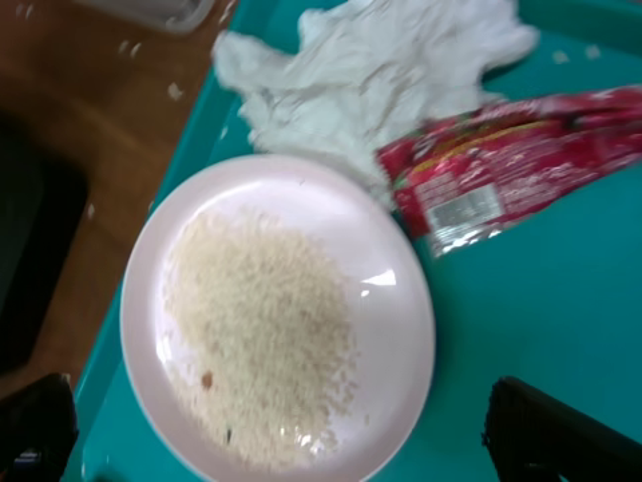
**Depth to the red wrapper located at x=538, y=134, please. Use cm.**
19.6cm

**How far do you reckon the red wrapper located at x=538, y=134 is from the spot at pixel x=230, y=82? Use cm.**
15.7cm

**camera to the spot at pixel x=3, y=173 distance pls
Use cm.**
32.4cm

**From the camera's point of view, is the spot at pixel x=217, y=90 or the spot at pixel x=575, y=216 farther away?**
The spot at pixel x=217, y=90

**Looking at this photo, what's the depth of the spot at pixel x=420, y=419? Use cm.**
22.8cm

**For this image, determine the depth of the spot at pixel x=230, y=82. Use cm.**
24.0cm

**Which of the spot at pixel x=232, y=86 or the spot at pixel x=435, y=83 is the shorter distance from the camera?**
The spot at pixel x=435, y=83

